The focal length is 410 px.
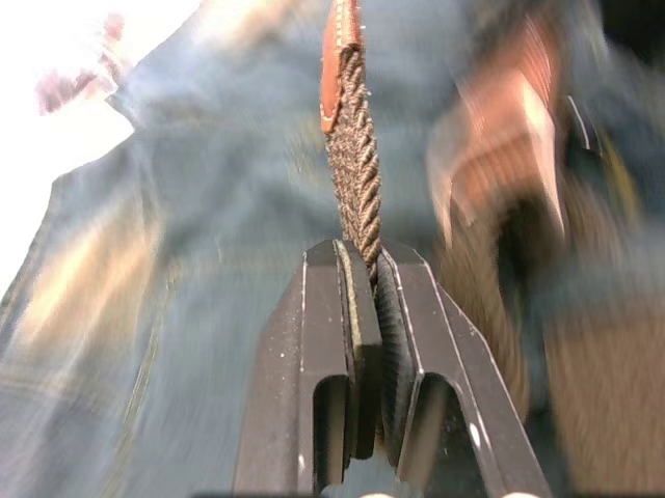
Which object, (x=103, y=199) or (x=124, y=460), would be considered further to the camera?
(x=103, y=199)

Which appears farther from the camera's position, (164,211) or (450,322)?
(164,211)

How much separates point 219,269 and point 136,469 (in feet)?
0.295

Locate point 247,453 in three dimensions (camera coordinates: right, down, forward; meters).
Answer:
(-0.011, 0.027, 0.053)

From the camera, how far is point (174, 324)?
7.68 inches

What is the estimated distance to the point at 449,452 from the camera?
0.059 m

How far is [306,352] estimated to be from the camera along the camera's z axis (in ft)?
0.198

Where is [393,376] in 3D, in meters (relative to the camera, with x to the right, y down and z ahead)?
(0.010, 0.021, 0.066)

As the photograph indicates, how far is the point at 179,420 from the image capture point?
0.169 m

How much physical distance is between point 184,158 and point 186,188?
2.6 centimetres

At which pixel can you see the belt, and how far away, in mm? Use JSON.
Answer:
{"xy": [353, 176], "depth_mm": 88}

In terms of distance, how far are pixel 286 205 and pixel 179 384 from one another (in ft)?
0.300

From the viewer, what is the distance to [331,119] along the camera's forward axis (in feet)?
0.317

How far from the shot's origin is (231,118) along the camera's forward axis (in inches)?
9.60

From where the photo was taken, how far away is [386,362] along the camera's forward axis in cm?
6.9

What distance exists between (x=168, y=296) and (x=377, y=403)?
6.52 inches

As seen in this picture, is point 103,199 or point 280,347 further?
point 103,199

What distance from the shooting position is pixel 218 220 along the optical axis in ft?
0.694
